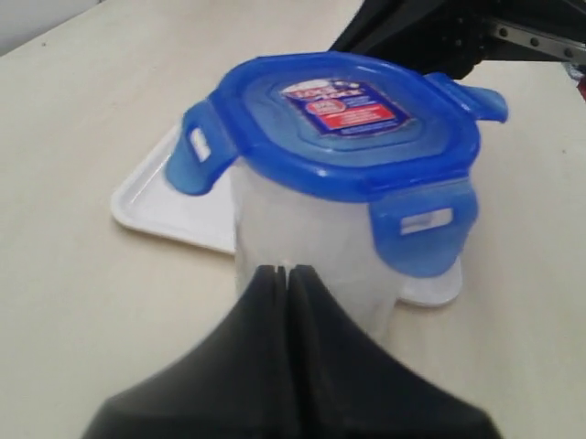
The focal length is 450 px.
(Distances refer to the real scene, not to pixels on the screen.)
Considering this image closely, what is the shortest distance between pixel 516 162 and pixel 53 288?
0.41m

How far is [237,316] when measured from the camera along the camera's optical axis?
9.1 cm

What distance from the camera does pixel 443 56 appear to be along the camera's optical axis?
0.786 ft

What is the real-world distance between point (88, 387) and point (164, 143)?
0.722 feet

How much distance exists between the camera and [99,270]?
0.29 meters

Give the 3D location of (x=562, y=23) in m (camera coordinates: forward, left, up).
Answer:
(0.202, -0.121, 0.078)

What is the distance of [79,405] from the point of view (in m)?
0.23

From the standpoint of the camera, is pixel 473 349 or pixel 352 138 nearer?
pixel 352 138

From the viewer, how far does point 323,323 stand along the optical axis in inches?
3.36

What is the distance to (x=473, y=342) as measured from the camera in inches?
11.00

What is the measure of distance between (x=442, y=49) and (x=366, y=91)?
0.10 metres

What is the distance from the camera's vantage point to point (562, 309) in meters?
0.31

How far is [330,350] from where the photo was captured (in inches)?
2.96

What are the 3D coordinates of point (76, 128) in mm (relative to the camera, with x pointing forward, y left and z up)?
(412, 195, 64)

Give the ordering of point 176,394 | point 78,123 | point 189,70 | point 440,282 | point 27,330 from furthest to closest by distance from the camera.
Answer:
point 189,70 > point 78,123 > point 440,282 > point 27,330 > point 176,394

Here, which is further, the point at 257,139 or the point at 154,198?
the point at 154,198

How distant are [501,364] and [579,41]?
0.18 meters

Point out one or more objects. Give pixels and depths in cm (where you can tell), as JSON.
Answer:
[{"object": "lid", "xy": [343, 123], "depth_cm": 13.7}, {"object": "container", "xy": [311, 248]}]
